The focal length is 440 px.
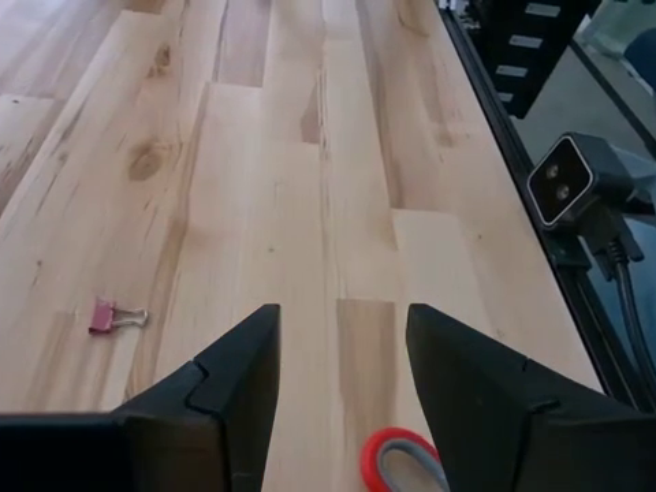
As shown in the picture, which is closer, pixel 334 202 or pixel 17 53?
pixel 334 202

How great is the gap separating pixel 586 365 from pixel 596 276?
0.061 meters

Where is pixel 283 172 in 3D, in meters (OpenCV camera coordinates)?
(-0.029, -0.047, 0.286)

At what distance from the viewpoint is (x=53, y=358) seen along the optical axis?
0.616 ft

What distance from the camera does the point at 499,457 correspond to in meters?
0.067

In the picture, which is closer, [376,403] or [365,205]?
[376,403]

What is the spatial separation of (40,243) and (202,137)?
0.121 meters

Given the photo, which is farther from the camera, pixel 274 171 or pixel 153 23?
pixel 153 23

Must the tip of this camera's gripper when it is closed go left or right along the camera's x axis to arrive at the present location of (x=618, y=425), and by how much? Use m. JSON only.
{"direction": "right", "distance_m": 0.024}

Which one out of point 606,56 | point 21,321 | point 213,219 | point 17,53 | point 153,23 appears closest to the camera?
point 21,321

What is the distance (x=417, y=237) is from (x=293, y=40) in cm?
23.9

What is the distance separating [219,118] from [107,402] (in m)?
0.204

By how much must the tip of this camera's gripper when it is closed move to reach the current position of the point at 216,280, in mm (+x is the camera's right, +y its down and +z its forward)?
(-63, -2, 117)

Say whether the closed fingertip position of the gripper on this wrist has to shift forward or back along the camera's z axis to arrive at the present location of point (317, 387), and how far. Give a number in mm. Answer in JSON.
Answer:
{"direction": "forward", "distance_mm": 91}

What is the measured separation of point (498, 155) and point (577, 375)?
0.564ft

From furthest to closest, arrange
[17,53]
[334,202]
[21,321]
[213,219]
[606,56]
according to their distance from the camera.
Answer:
[606,56] → [17,53] → [334,202] → [213,219] → [21,321]

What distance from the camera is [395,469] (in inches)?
7.23

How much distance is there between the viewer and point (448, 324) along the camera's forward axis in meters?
0.092

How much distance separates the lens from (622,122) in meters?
2.108

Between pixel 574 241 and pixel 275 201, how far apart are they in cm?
18.5

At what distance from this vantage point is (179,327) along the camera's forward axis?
0.207m

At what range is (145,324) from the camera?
20.5cm

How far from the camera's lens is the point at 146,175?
0.265 meters

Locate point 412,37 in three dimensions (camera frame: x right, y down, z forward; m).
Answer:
(0.083, -0.206, 0.441)

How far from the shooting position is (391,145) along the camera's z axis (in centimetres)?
32.2

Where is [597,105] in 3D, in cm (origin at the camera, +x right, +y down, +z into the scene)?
(130.2, -67.8, 218.0)

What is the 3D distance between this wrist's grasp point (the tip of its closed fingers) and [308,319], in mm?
114
